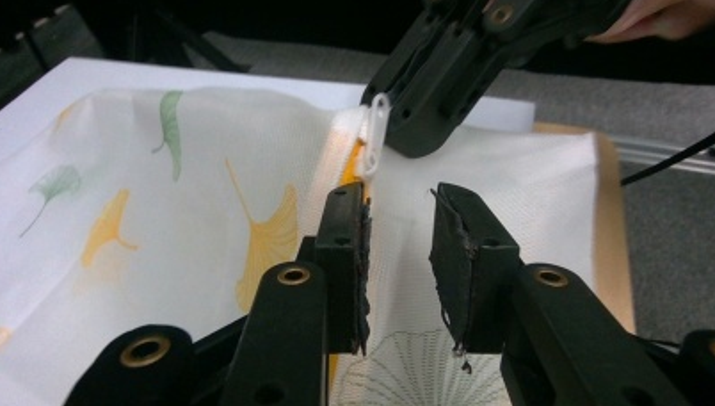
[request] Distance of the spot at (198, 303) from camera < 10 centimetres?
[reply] no
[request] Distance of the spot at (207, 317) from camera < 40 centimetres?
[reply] yes
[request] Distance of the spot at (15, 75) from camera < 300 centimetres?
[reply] yes
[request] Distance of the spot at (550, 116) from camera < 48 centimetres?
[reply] no
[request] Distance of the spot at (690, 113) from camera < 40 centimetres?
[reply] no
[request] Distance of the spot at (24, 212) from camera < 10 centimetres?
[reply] no
